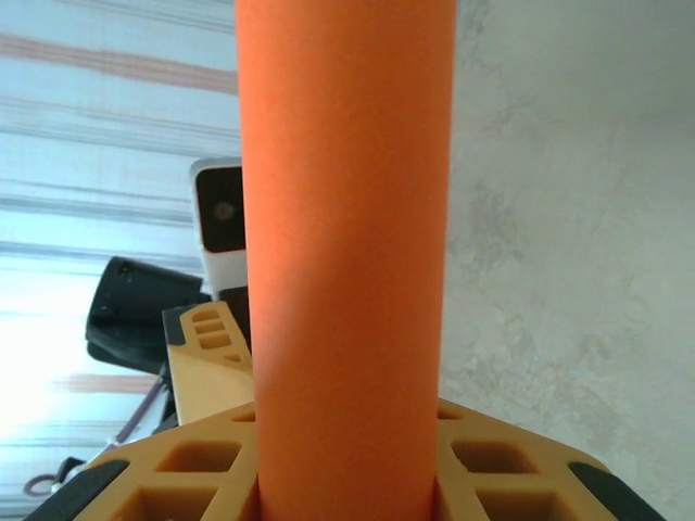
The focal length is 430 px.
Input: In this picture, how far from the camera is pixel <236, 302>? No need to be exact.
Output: 8 inches
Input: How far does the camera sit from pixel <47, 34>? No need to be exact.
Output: 25 inches
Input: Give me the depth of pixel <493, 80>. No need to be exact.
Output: 20 inches
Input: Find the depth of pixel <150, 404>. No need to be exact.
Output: 14 inches
